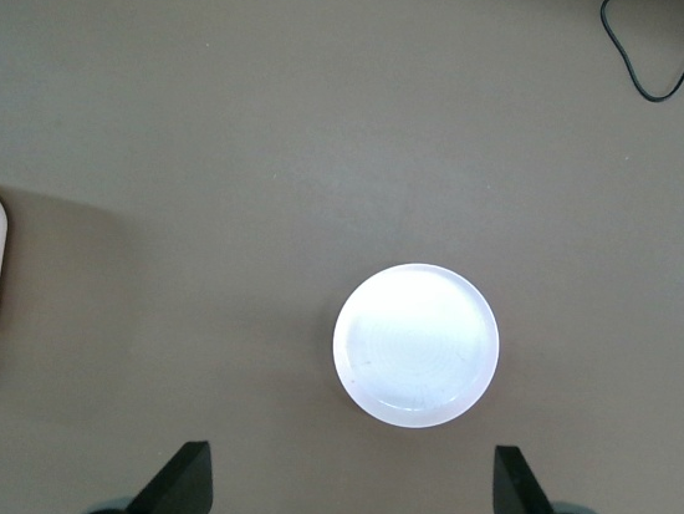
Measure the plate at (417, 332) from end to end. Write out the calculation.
Actual size ≈ 18.3 cm
Endpoints: (333, 345), (498, 345)
Size in pixels = 498 - 333 = 165 px
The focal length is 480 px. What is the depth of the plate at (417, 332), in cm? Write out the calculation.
Distance from the camera = focal length × actual size / size in pixels = 480 × 18.3 / 165 = 53.2 cm
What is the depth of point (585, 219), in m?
0.54
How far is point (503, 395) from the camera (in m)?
0.56
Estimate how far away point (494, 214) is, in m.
0.54
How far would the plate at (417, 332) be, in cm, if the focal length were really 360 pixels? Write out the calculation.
Distance from the camera = focal length × actual size / size in pixels = 360 × 18.3 / 165 = 39.9 cm
